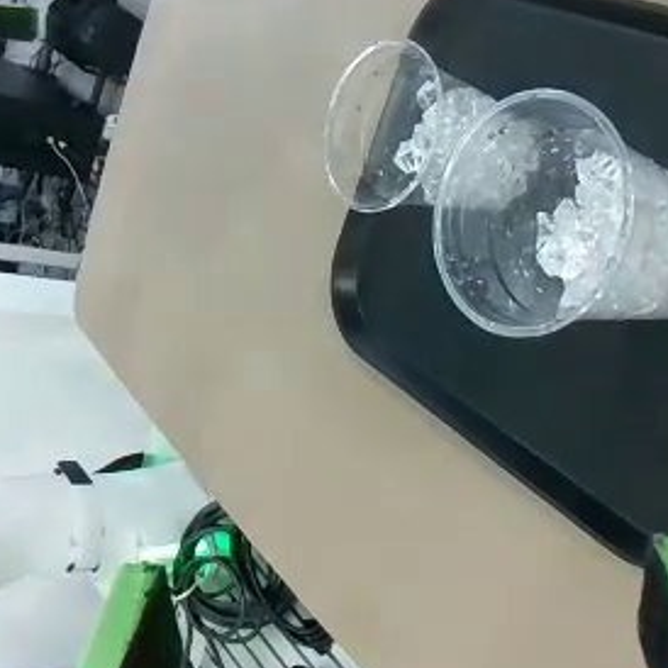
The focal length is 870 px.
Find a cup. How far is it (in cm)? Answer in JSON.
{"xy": [561, 225], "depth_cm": 36.3}
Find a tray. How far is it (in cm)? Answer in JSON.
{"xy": [647, 425], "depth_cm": 42.5}
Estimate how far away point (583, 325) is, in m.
0.46
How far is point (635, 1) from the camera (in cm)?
43.2
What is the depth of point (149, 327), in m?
0.83
